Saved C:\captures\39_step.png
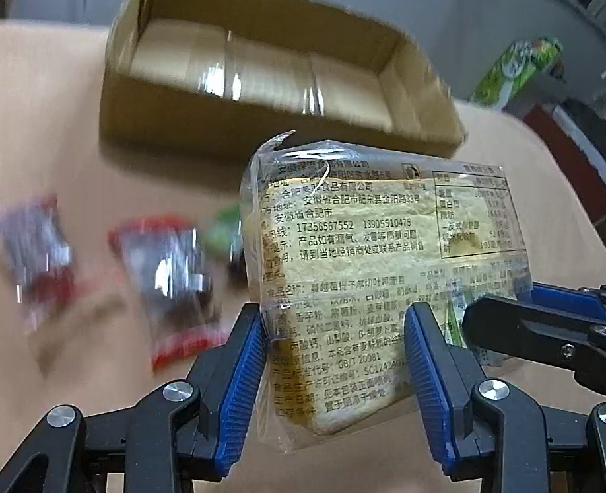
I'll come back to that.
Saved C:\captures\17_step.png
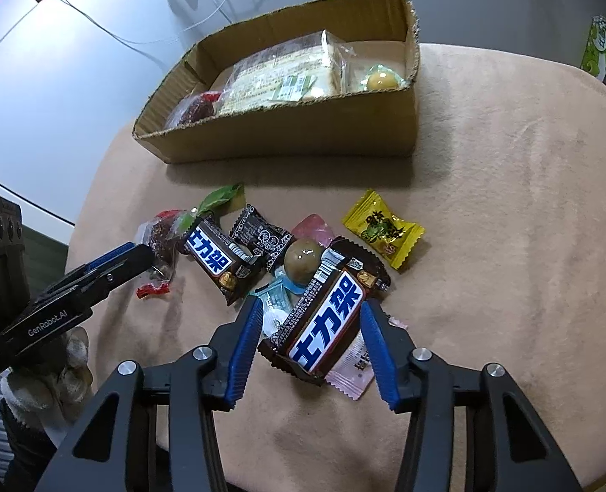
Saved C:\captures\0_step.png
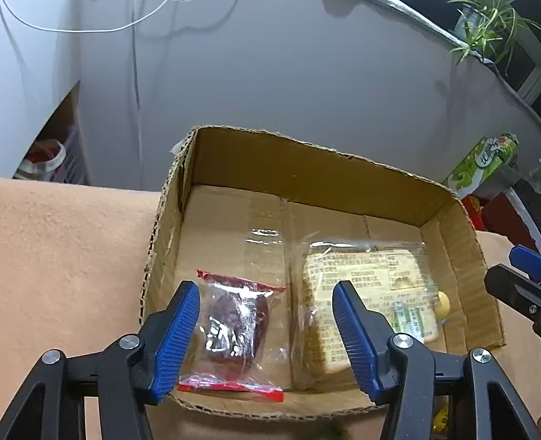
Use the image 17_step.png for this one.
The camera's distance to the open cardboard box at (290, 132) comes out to 0.155 meters.
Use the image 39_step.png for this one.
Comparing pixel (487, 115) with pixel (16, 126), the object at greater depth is pixel (487, 115).
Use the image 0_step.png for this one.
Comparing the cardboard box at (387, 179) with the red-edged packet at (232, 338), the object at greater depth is the cardboard box.
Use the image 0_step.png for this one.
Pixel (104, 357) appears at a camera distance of 0.064 meters.
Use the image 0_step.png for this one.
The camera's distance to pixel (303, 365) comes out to 0.154 meters.
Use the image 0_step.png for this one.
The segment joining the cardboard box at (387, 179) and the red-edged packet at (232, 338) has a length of 0.181 meters.
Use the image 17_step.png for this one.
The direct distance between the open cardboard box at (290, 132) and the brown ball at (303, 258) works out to 0.080 meters.
